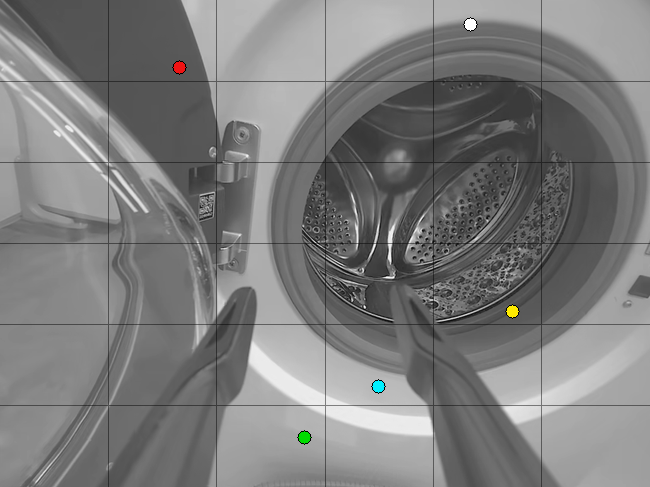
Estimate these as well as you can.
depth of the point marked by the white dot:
8 inches
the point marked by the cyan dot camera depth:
14 inches
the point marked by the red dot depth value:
6 inches
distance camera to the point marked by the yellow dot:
14 inches
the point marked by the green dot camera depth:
14 inches
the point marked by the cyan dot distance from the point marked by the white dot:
12 inches
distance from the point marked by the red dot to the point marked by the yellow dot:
14 inches
